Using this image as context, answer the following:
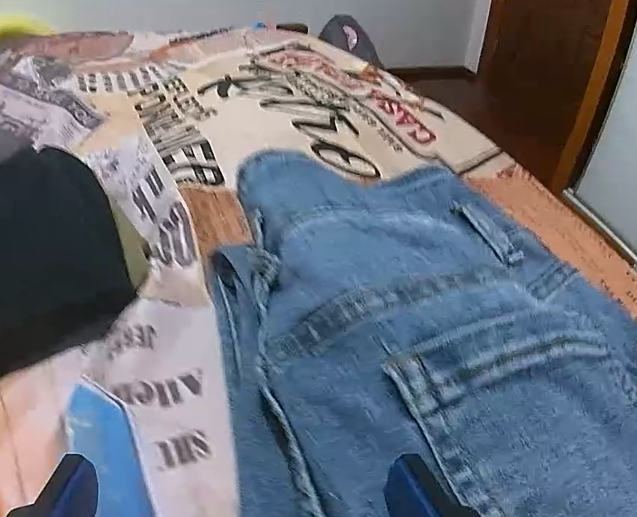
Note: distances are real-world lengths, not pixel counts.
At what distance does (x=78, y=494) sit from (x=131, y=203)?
12.01 inches

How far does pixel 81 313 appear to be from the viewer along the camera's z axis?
9.78 inches

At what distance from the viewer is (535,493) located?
0.381 feet

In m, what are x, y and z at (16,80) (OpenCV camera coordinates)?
(-0.405, -0.276, 0.513)

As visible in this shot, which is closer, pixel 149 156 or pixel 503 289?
pixel 503 289

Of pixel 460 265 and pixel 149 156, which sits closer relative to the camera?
pixel 460 265

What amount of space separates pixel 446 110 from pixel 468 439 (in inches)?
19.82

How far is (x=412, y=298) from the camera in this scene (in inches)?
6.26

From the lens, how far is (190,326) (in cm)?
23.5

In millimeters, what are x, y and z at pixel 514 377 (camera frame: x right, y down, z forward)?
(67, 37, 142)

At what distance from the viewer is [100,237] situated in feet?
0.901

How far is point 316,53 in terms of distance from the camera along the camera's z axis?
0.595 m

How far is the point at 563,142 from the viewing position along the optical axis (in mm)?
1847

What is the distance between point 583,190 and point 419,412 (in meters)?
1.490

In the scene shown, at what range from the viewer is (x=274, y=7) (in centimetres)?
155.5

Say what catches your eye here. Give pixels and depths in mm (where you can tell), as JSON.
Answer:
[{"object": "wooden door", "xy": [567, 10]}, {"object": "printed bedspread", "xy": [164, 174], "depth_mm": 341}]

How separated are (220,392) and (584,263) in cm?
36.8
